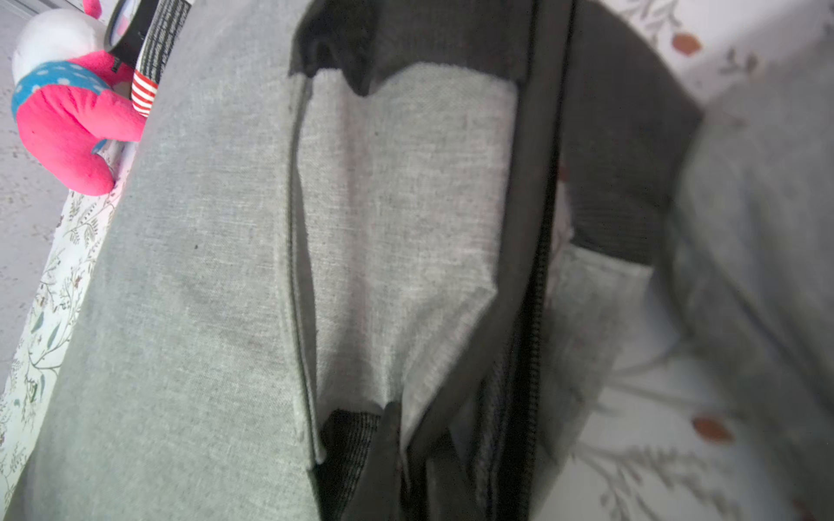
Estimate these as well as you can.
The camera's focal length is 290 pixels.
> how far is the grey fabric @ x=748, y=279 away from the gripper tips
101 mm
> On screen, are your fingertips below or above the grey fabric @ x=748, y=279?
below
